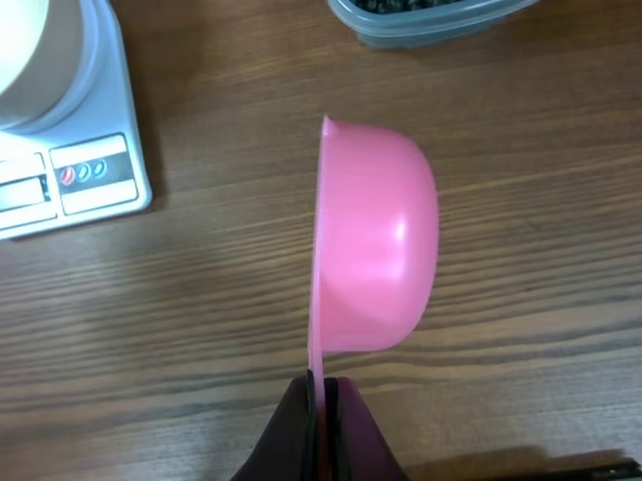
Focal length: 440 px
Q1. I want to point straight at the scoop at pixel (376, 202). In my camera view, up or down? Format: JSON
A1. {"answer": "up"}

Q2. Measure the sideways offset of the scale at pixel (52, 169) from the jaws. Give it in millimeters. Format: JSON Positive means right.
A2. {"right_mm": -223}

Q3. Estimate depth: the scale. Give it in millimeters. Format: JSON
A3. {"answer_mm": 352}

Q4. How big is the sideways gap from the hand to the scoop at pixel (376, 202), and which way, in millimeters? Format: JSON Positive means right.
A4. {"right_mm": 12}

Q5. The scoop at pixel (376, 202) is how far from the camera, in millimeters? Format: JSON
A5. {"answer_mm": 97}

